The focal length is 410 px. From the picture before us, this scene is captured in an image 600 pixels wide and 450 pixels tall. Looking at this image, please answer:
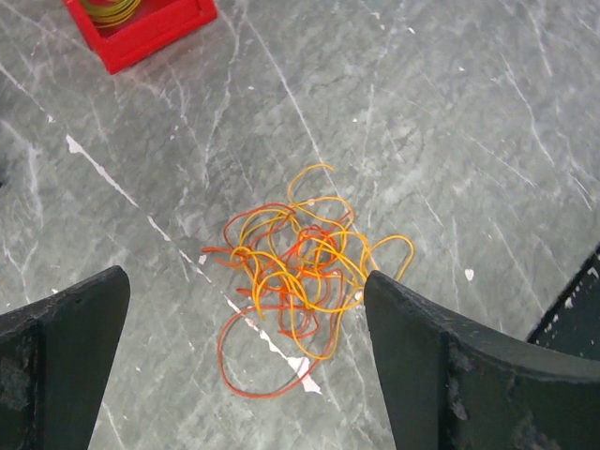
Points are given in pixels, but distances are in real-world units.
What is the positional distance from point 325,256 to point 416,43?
25.4 centimetres

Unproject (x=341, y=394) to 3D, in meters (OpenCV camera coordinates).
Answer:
(0.034, 0.142, 0.343)

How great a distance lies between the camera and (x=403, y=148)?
40.9 centimetres

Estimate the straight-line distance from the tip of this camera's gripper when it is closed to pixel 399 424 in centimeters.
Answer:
6.9

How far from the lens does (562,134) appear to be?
17.31 inches

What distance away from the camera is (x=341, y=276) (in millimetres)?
367

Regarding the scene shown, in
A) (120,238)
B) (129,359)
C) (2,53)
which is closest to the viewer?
(129,359)

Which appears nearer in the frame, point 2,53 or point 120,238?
point 120,238

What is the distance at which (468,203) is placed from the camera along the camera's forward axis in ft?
1.327

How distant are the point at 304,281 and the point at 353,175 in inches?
4.45

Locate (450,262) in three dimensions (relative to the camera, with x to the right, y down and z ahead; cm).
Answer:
(13.7, 3.4, 38.7)

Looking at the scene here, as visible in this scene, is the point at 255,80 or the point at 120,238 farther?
the point at 255,80

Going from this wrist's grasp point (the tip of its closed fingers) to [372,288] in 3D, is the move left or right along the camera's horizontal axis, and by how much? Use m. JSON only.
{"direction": "right", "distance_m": 0.045}

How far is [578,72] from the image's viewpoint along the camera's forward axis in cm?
46.3

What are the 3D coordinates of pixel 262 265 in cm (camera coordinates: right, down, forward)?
(-3.5, 3.6, 36.0)

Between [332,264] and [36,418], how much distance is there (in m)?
0.300

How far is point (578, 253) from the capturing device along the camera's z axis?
1.338ft

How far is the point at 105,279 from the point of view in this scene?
0.400 ft

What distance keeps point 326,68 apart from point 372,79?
1.90 inches

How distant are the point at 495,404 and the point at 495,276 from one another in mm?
353

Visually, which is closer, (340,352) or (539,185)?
(340,352)

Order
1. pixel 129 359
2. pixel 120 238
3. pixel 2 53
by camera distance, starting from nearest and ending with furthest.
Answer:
1. pixel 129 359
2. pixel 120 238
3. pixel 2 53

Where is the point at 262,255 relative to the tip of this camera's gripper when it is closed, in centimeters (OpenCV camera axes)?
(-1.3, 0.9, 21.4)

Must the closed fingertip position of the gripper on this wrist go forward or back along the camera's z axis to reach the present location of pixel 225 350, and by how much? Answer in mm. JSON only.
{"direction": "forward", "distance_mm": 189}

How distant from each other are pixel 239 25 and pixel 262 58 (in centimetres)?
4.6

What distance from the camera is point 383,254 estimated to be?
0.379 m

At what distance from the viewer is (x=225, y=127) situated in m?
0.388
